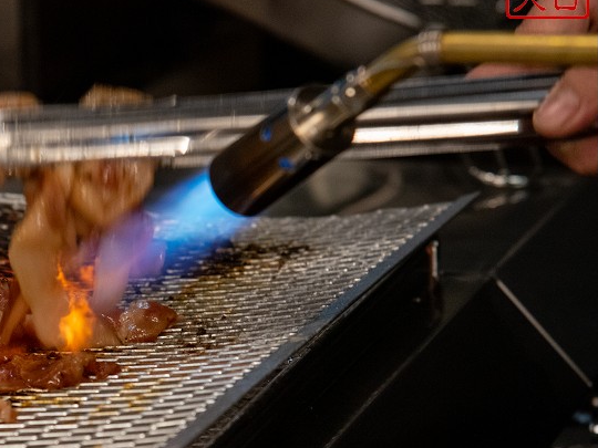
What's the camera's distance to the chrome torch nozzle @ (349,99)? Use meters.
0.751 meters

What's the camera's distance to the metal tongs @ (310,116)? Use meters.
0.763 meters

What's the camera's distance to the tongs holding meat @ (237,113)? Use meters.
0.789 meters

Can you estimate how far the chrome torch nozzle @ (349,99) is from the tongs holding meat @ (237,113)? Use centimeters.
5.4 centimeters

